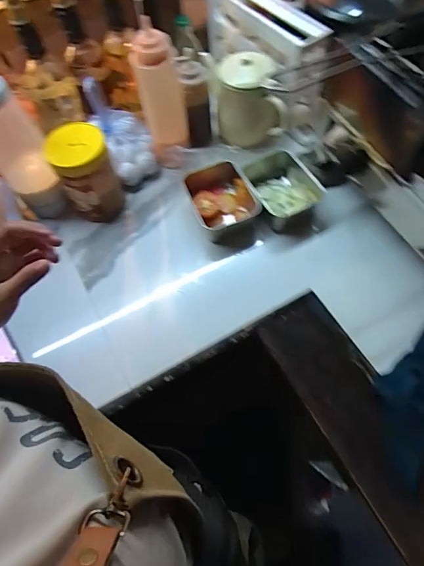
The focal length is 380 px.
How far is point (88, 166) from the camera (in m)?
0.626
